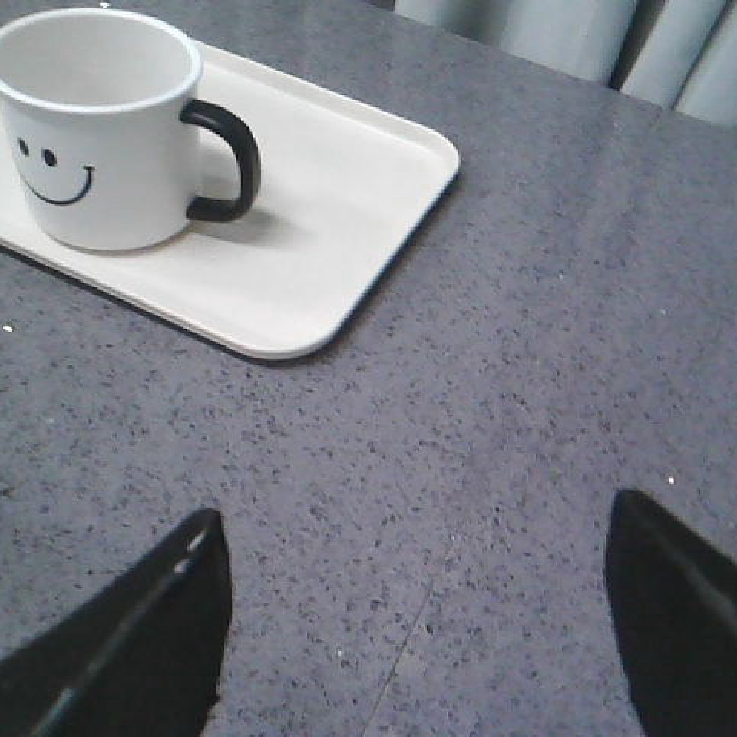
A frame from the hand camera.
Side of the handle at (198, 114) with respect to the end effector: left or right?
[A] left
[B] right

[A]

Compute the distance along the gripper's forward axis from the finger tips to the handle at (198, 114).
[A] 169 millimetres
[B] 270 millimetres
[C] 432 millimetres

[B]

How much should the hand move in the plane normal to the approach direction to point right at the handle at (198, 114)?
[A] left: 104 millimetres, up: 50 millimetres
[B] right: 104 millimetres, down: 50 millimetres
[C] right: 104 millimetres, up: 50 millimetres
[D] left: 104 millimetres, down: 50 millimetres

[A]

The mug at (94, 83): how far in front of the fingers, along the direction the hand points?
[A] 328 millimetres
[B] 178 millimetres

[A]

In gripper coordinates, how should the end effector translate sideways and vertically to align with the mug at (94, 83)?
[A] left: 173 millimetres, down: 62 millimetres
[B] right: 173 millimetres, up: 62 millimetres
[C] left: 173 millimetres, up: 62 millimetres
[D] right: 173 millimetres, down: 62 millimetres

[C]

